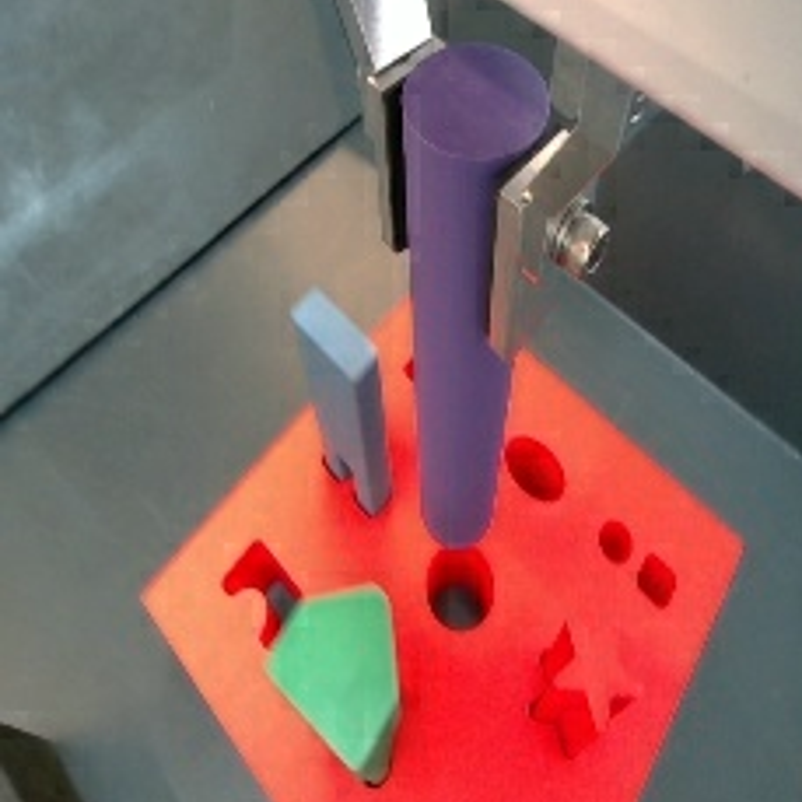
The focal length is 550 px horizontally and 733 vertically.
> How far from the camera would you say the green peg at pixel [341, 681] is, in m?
About 0.169 meters
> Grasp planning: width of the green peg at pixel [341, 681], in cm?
About 3.8 centimeters
